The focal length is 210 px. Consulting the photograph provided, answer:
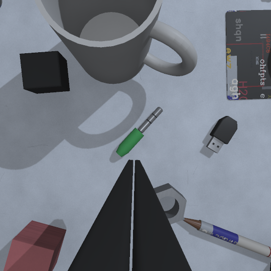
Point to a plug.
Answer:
(137, 134)

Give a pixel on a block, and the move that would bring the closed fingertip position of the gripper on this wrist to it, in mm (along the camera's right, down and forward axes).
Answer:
(44, 72), offset (-74, -74, 40)

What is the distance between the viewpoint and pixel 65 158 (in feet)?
0.675

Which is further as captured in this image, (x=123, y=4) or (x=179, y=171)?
(x=179, y=171)

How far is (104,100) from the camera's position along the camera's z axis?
0.205m

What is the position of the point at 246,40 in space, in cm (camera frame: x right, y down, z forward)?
(10.9, -9.3, 20.6)

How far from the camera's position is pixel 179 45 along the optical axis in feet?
0.406

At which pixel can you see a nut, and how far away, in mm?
(178,205), 197 mm

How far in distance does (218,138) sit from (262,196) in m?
0.078

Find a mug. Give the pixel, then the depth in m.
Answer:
(113, 25), 0.198 m

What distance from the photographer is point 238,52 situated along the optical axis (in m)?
0.206

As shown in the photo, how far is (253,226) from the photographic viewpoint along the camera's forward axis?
0.216 meters

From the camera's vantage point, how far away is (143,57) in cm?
16.5

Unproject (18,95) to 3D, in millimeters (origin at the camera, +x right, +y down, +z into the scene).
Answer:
(-112, -38, 201)

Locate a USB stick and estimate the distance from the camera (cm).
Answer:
(221, 133), 20.0 cm

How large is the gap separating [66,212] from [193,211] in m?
0.127

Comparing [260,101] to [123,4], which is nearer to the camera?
[123,4]

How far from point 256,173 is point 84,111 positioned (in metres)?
0.183

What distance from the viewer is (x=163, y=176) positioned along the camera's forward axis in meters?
0.210

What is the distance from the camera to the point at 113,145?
20.7 centimetres

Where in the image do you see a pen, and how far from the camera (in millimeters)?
(238, 240), 205 millimeters

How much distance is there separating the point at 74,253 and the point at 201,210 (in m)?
0.134
